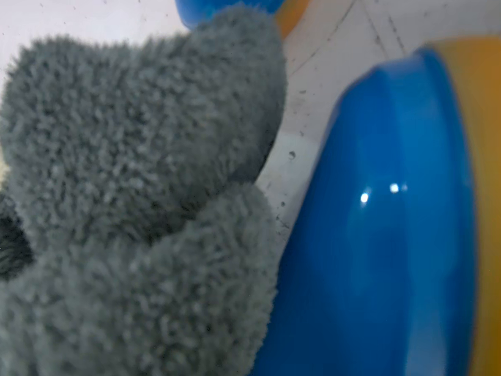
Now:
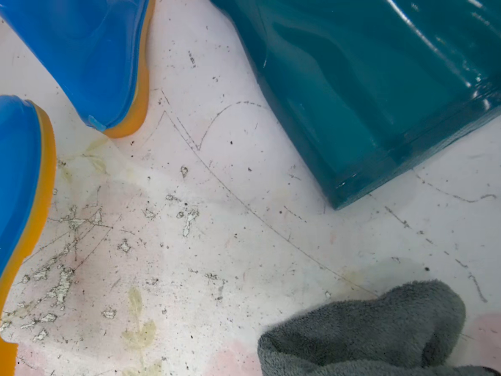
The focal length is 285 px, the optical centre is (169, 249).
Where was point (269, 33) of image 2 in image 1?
out of view
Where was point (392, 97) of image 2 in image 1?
out of view
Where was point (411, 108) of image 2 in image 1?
out of view
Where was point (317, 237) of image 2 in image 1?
out of view
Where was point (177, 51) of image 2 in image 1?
out of view
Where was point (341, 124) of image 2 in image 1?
out of view
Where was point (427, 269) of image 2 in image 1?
out of view
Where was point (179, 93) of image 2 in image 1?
out of view
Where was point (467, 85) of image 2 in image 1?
out of view
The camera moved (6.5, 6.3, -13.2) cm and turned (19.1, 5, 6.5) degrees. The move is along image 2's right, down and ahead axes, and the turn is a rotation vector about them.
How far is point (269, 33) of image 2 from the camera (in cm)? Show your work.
Same point in image 1: out of view, so can't triangulate
Depth ≈ 23.6 cm
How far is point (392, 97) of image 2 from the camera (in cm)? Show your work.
Same point in image 1: out of view, so can't triangulate
Depth ≈ 20.7 cm
